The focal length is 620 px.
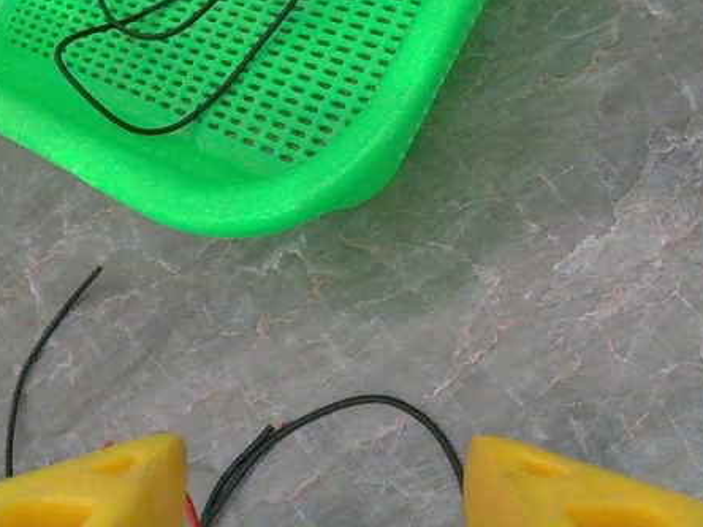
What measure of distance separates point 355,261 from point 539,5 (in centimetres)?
13.9

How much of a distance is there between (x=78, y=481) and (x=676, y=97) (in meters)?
0.25

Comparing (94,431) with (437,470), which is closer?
(437,470)

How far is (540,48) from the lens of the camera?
266 millimetres

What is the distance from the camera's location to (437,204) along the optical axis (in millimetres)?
265

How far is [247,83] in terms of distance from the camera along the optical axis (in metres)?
0.30

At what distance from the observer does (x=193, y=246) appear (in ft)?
0.99

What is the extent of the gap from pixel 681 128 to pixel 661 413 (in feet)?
0.35

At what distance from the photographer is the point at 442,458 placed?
24.3 cm

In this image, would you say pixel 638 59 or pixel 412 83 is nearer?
pixel 412 83

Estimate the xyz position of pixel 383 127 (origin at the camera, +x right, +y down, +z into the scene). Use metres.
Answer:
(0.009, -0.038, 0.173)

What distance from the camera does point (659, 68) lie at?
0.814 ft

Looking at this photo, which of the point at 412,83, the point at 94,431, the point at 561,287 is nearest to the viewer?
the point at 412,83

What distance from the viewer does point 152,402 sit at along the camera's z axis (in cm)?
29.0

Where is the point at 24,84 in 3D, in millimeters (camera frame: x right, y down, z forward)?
(-184, -101, 334)

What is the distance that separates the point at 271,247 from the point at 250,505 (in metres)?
0.11

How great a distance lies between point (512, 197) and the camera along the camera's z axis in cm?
25.6

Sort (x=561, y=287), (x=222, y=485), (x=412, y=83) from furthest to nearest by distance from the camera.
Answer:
(x=222, y=485)
(x=561, y=287)
(x=412, y=83)

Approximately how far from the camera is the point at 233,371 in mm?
280

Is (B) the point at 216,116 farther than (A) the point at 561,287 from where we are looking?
Yes

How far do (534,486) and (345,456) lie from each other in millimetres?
189

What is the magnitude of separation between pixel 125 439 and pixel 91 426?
0.86 inches

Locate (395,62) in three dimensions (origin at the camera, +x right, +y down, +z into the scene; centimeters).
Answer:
(1.3, -5.9, 17.8)
